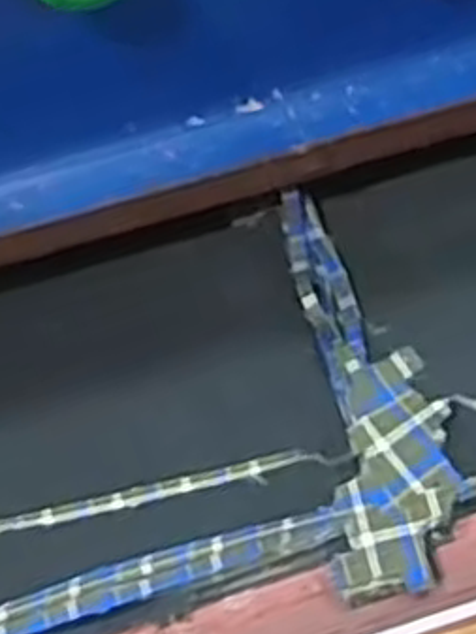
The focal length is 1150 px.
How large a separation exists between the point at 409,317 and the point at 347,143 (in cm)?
8.9

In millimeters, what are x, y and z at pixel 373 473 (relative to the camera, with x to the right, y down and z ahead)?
(61, 70, 514)

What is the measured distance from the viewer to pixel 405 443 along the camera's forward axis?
0.517m

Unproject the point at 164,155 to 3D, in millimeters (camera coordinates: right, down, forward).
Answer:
(-32, -73, 522)

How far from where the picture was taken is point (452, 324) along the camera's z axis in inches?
21.65

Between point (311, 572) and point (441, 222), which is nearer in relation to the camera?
point (311, 572)

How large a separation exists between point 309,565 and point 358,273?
144 mm

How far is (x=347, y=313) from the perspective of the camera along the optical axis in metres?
0.553

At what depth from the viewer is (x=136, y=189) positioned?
52.1 cm

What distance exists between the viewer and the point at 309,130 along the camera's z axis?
0.524 m

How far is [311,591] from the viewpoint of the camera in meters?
0.504

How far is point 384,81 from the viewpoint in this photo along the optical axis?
525 mm

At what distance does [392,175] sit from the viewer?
0.585 m

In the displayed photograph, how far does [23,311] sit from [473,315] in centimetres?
22.4

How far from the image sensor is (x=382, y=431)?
52.2cm

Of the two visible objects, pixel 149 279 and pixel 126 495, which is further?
pixel 149 279

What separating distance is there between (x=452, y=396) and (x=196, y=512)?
5.06 inches

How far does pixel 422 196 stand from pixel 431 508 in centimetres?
16.3

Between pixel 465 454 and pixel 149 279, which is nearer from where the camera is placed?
pixel 465 454

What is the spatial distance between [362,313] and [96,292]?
5.34 inches

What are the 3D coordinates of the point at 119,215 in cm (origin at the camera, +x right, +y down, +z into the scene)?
(-5.3, -4.6, 53.1)
